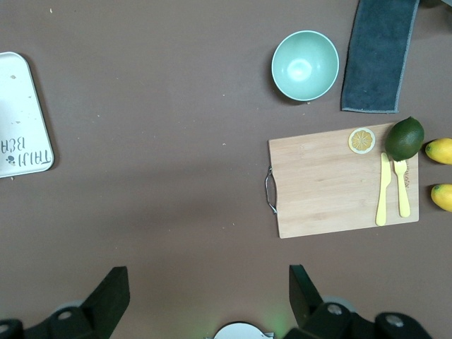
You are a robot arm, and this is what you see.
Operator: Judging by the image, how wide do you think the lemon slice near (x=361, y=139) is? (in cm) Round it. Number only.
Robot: 6
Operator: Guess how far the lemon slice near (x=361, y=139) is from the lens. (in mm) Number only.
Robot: 605
